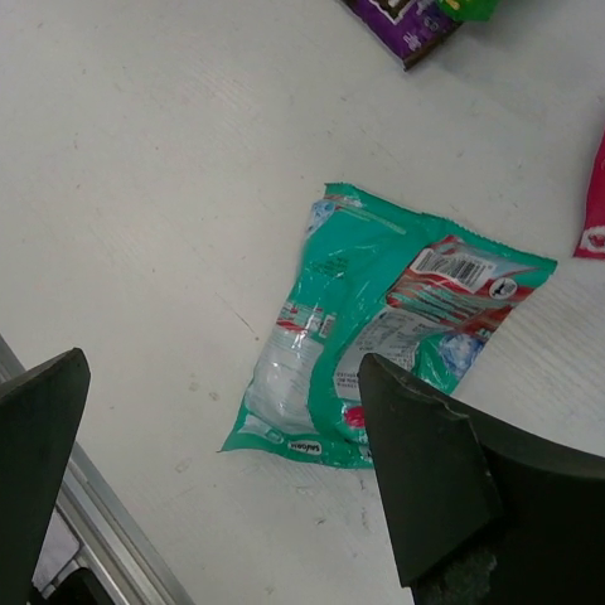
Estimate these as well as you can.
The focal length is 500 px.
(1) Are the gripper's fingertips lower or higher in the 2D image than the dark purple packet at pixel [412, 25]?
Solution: Lower.
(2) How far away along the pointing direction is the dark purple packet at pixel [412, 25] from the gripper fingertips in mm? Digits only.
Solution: 211
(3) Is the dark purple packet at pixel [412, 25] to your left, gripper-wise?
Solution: No.
